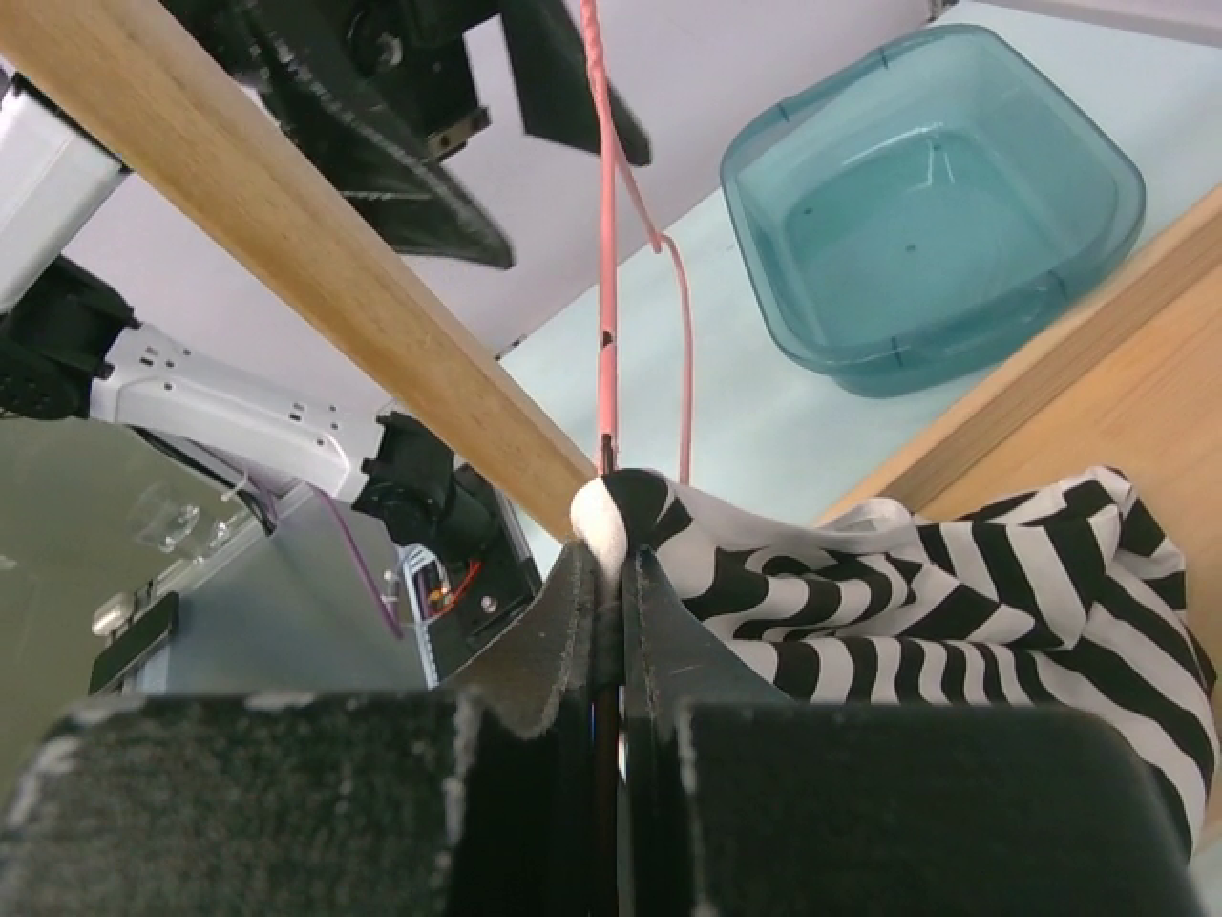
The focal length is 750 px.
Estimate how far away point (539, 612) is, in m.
0.10
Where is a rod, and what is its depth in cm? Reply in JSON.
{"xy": [327, 251], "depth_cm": 12.8}
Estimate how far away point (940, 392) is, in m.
0.54
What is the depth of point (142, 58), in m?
0.10
